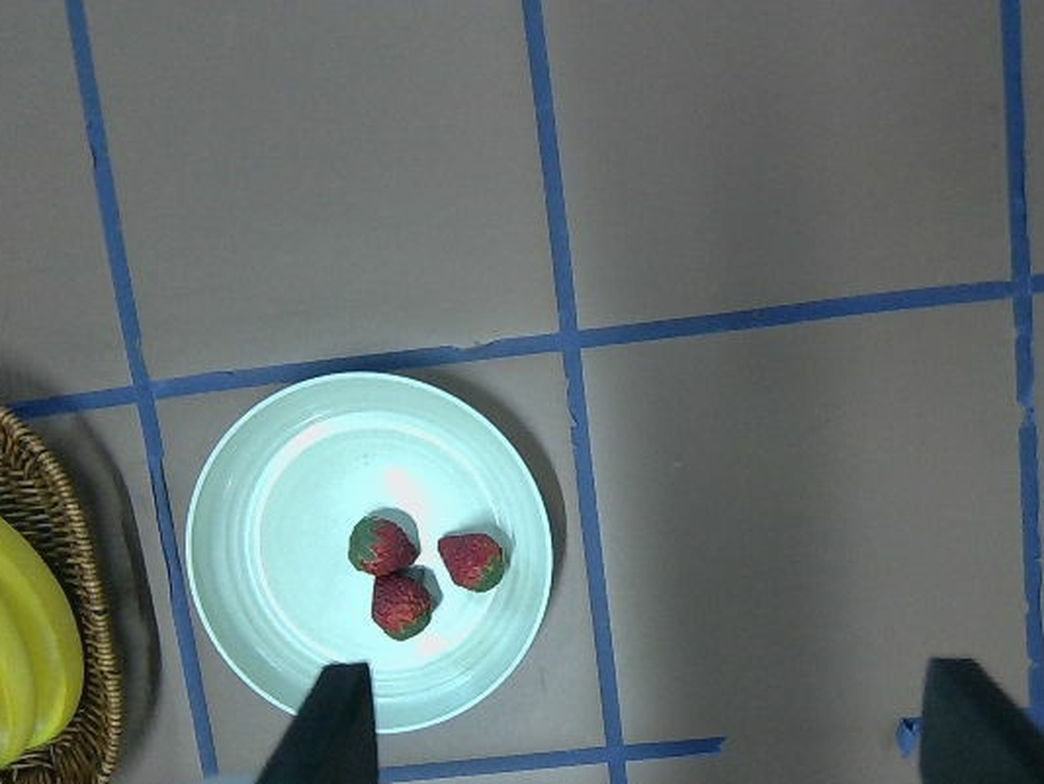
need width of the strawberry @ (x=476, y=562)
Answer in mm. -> Roughly 32 mm.
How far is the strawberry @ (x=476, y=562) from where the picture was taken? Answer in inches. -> Looks like 18.9 in.
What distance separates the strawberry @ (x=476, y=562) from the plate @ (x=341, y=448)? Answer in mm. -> About 98 mm.
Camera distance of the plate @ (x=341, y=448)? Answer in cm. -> The plate @ (x=341, y=448) sits about 49.7 cm away.
